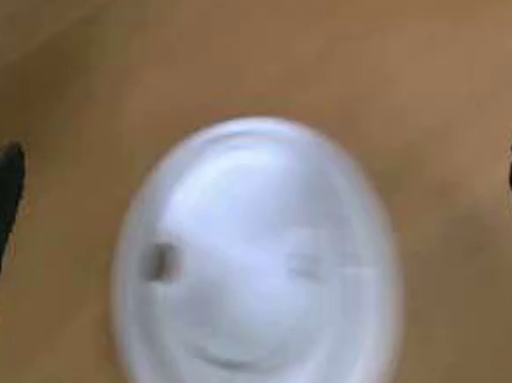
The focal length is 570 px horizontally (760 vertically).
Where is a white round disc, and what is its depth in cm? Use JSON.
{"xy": [257, 294], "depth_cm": 20.1}
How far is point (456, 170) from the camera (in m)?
0.21
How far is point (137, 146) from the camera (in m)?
0.24
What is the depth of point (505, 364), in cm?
18.4
